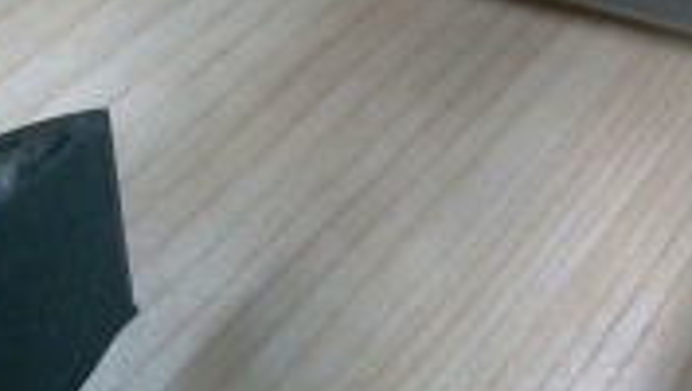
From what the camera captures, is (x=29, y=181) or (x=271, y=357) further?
(x=271, y=357)

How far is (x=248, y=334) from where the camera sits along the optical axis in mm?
116

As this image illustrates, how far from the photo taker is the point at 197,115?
0.129 metres

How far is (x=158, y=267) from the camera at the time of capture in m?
0.120

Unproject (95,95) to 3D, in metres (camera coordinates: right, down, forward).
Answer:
(-0.037, -0.015, 0.130)

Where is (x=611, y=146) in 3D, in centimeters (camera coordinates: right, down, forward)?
(4.0, -0.7, 12.5)

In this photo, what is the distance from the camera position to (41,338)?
78 millimetres

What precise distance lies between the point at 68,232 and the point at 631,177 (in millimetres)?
79

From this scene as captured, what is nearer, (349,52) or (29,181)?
(29,181)

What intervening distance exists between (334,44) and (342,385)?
2.05 inches

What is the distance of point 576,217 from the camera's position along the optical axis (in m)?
0.121

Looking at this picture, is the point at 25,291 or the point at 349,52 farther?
the point at 349,52

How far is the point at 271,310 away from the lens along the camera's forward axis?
0.117 m

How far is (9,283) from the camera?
74mm

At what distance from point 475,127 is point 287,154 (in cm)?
2.8

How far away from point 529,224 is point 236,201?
4.2 cm

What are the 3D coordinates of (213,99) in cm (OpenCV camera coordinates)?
(-2.0, -1.5, 13.0)

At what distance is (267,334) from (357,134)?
1.24 inches

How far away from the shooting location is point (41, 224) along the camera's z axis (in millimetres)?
77

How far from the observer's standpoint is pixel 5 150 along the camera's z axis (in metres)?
0.081

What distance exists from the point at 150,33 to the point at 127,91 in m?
0.011
